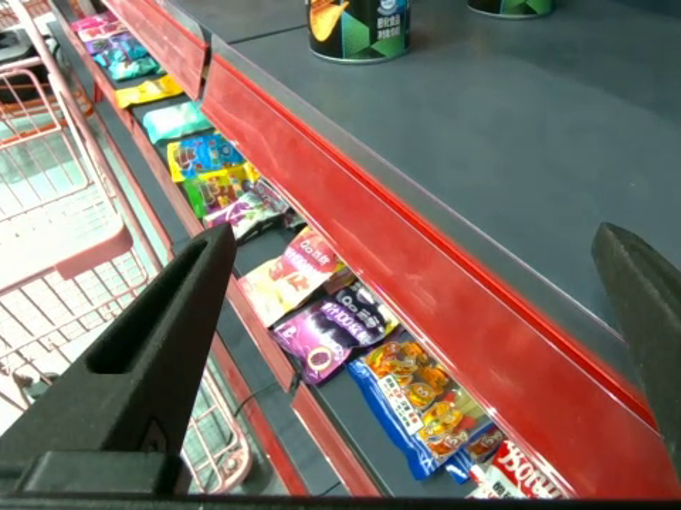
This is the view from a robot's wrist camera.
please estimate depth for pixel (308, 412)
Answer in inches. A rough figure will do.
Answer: I'd say 23 inches.
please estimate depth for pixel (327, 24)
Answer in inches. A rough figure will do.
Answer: I'd say 10 inches.
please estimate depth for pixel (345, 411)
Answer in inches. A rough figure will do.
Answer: I'd say 22 inches.
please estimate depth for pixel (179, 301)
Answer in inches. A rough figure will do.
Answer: I'd say 4 inches.
